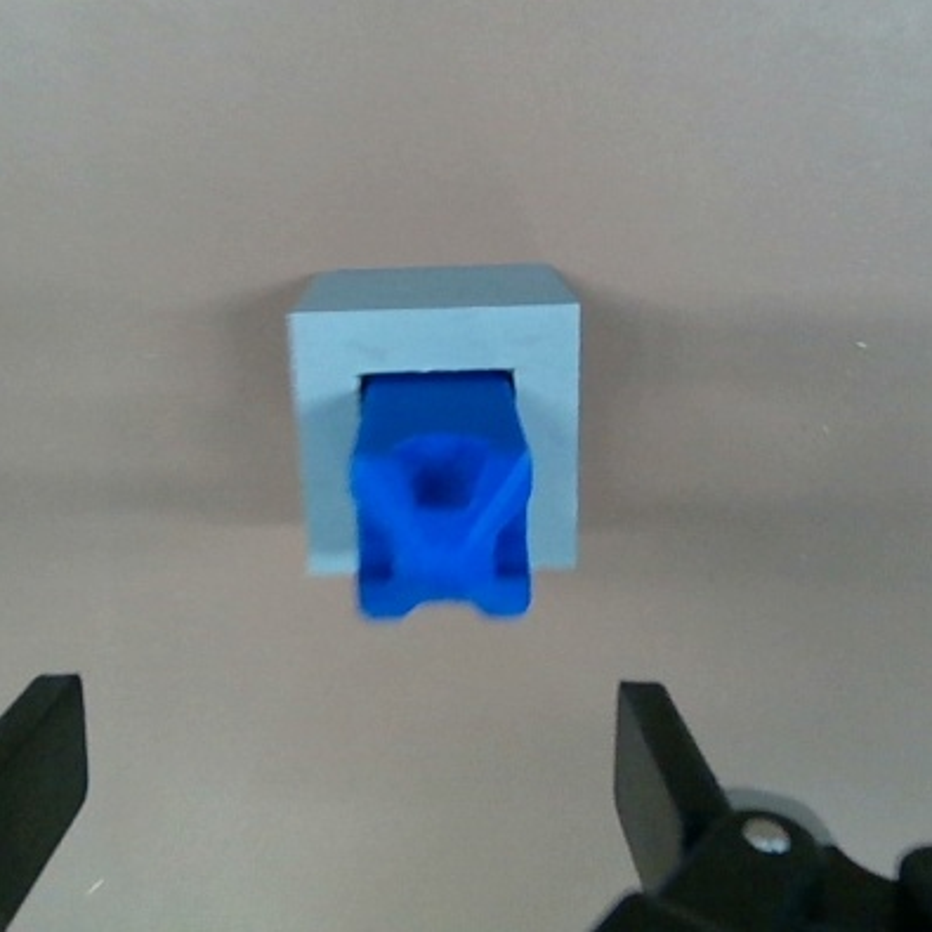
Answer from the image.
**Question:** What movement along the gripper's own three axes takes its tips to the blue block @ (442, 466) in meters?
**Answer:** right 0.014 meters, then up 0.017 meters, then forward 0.085 meters

